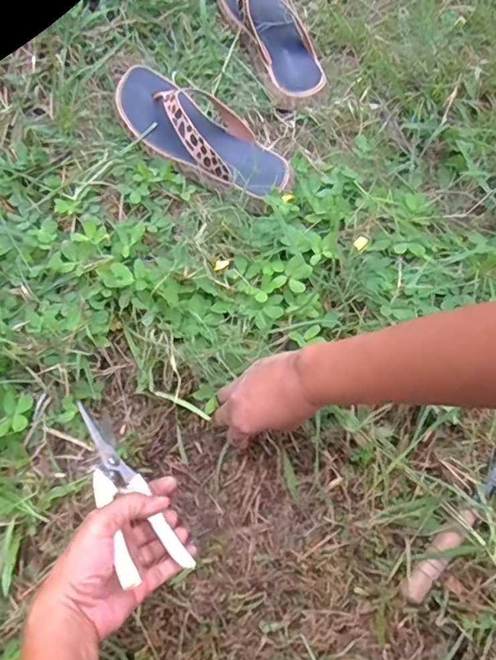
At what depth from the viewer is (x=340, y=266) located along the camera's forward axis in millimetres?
594

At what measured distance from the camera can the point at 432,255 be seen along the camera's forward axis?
0.640 metres

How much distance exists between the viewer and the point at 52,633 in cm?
36.0

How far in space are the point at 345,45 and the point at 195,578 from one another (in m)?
0.729

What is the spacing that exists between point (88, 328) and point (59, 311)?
0.048 m

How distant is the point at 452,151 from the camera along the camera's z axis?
68.6 centimetres

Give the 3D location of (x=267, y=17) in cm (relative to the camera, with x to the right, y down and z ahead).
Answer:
(2.8, -44.2, 74.6)

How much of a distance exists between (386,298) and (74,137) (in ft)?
1.395

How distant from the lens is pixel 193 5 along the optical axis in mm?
730

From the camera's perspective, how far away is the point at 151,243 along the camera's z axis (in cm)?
66.4

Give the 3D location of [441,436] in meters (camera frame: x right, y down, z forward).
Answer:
(0.214, 0.118, 0.598)

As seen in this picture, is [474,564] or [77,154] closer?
[474,564]

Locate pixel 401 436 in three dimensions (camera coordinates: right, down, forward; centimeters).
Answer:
(17.3, 12.0, 61.0)

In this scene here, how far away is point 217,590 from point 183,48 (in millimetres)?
677

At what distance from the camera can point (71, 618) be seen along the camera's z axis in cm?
38.3

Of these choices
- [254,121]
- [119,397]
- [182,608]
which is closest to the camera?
[182,608]

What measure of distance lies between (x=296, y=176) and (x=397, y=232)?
149mm

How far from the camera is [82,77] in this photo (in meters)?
0.706

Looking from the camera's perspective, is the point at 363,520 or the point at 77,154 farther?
the point at 77,154

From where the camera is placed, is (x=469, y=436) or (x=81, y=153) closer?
(x=469, y=436)

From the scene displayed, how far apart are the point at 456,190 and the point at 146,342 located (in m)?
0.432

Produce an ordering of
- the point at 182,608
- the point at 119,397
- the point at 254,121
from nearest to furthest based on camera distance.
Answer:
the point at 182,608, the point at 119,397, the point at 254,121

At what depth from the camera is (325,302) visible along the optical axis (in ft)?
2.105
